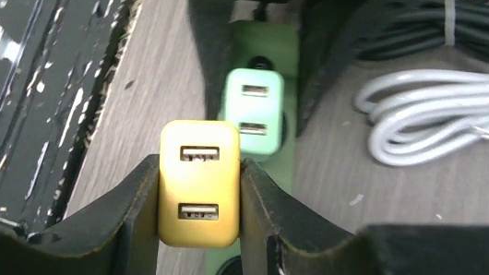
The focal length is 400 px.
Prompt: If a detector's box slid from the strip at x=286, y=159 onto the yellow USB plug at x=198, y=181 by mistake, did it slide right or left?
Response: left

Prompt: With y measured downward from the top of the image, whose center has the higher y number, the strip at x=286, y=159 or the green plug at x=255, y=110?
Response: the strip

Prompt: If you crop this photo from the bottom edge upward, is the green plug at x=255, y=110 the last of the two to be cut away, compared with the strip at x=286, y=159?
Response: yes

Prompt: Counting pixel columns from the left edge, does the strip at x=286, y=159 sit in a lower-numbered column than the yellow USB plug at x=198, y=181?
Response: no

